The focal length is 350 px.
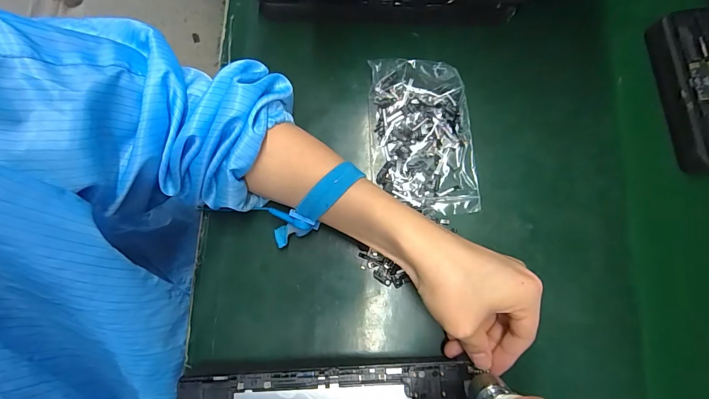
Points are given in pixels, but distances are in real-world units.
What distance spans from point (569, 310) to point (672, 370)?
0.093 metres

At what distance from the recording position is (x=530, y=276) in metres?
0.250

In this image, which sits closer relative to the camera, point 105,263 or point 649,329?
point 105,263

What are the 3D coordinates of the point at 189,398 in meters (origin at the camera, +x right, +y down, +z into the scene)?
(-0.127, 0.153, 0.273)

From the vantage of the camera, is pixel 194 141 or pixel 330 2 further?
pixel 330 2

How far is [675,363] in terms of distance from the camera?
0.302 m

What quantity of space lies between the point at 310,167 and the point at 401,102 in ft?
0.418

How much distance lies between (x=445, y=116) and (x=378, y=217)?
134mm

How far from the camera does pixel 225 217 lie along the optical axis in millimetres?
328

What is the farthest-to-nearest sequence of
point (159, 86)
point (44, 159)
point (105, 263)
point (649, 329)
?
point (649, 329) → point (159, 86) → point (105, 263) → point (44, 159)

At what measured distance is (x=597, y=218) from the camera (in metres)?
0.327

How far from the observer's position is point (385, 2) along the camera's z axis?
342 mm

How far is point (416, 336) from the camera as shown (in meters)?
0.307

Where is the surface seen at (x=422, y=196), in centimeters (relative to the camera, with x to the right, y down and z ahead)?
(6.1, -0.2, 31.8)

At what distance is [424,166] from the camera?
13.01 inches

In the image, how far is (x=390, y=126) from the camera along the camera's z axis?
334 mm

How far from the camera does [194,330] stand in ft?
1.018

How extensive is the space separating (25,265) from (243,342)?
0.170 metres

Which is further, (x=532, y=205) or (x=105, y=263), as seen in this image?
(x=532, y=205)

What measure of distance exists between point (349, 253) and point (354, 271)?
17 mm

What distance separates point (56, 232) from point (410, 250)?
8.09 inches

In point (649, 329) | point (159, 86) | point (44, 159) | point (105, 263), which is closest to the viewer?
point (44, 159)

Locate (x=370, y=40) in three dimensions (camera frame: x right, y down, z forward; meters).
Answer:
(0.016, -0.163, 0.364)
